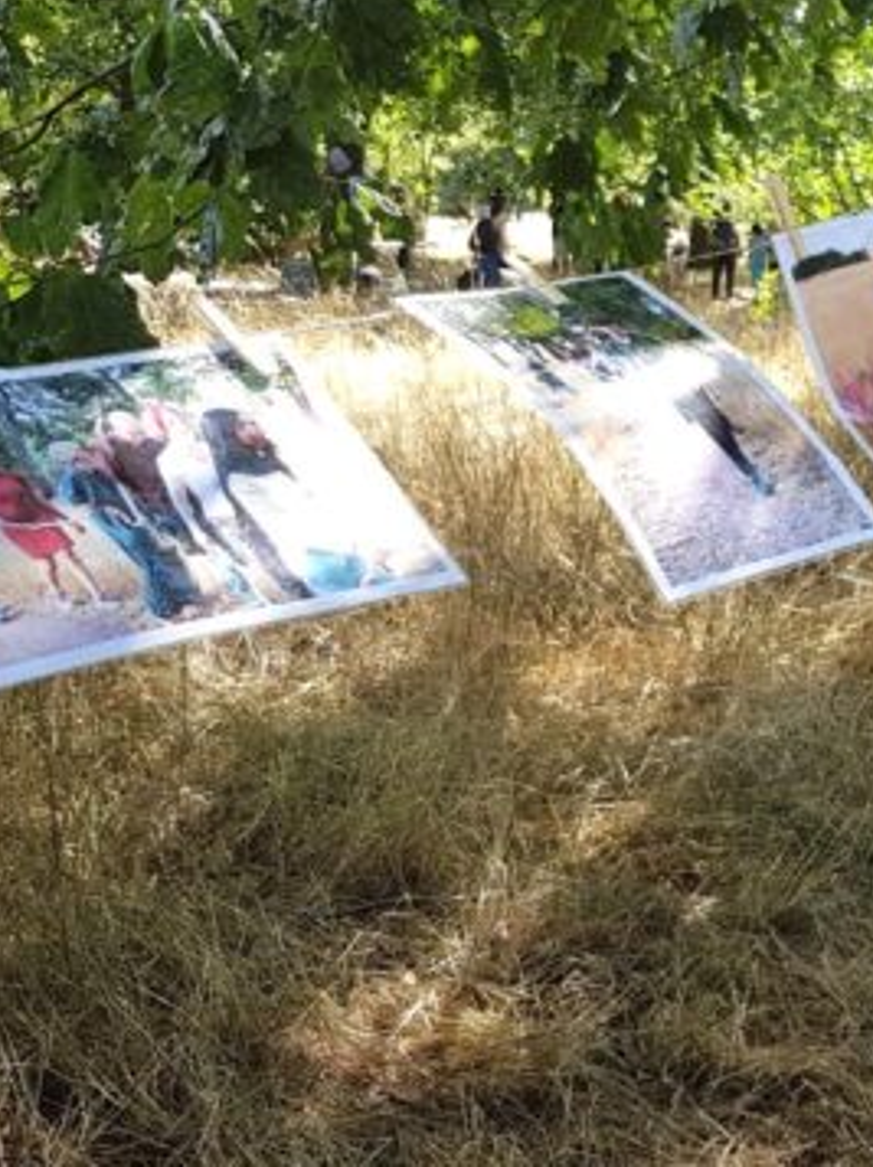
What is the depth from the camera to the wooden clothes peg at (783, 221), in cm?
268.8
